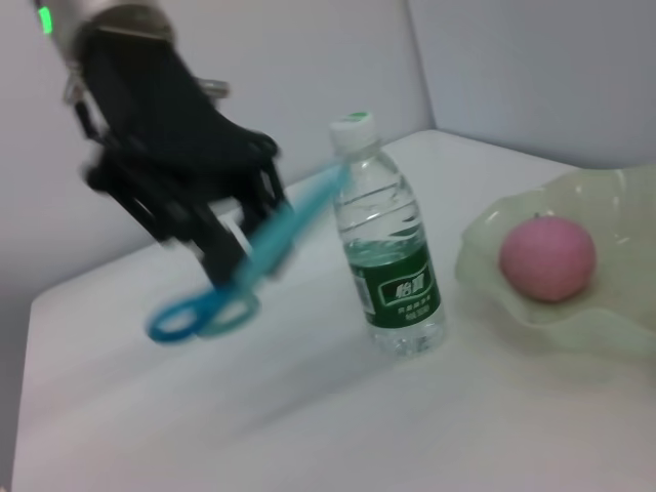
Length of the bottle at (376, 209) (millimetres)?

Roughly 180 millimetres

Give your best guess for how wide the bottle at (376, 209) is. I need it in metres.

Roughly 0.056 metres

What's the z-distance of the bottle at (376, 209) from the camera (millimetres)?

Roughly 412 millimetres

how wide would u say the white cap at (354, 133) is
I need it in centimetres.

Roughly 2.8 centimetres

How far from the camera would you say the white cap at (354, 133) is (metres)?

Roughly 0.394 metres

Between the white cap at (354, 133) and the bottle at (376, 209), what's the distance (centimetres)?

Roughly 5.3 centimetres

